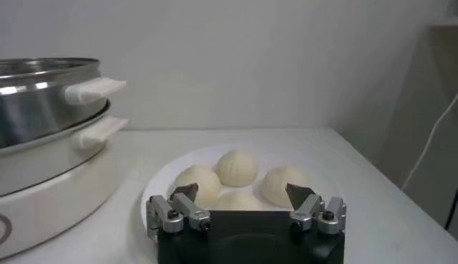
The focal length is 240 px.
### how wide would u say the bun seen at x=236, y=168 is
A rough figure will do.
~75 mm.

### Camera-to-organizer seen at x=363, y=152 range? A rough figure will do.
Not in frame.

